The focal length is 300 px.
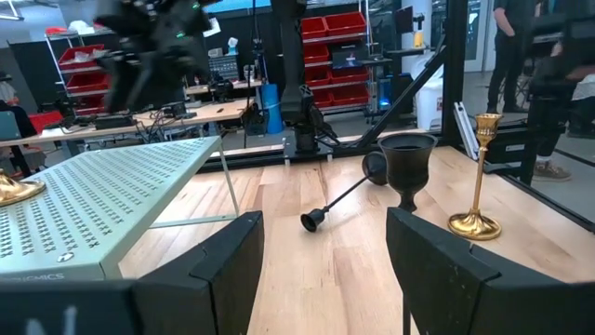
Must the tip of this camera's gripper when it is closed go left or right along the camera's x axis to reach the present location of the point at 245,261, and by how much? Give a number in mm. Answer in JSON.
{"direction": "left", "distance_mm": 25}

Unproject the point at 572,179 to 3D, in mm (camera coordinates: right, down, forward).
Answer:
(1862, 59, 2035)

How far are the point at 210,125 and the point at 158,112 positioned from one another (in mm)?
557

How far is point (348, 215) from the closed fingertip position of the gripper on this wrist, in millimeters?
396

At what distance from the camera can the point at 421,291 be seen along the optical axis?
82 millimetres

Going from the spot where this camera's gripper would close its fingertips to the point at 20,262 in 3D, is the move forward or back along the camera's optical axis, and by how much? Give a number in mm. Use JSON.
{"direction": "forward", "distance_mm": 87}

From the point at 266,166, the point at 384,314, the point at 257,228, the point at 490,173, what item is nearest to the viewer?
the point at 257,228

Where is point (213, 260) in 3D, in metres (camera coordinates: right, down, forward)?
(-0.019, 0.020, 0.067)

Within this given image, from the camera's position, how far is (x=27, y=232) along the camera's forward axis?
0.787 ft

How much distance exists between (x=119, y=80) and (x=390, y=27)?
4.126 m

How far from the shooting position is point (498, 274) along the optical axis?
0.198 ft

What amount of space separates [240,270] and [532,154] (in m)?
0.898

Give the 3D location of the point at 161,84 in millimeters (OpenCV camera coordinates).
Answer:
(-177, -110, 383)

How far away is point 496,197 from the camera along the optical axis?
19.28 inches

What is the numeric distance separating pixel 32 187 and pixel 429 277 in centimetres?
41.9

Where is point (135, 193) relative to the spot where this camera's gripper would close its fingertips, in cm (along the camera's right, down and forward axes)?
(-17.1, 0.3, 18.4)

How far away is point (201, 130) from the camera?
209.9 centimetres

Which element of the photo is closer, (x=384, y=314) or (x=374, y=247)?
(x=384, y=314)

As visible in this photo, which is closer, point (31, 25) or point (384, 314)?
point (384, 314)

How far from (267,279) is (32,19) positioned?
5.448m

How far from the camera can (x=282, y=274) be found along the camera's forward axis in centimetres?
38.1

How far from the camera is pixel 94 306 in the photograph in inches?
1.41

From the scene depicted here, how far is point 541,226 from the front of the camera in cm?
40.6

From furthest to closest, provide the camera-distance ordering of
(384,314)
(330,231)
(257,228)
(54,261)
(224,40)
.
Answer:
(224,40) → (330,231) → (384,314) → (54,261) → (257,228)

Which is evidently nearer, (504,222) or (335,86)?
(504,222)

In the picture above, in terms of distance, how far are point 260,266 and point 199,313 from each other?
0.046 meters

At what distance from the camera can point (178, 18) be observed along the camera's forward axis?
16.99 inches
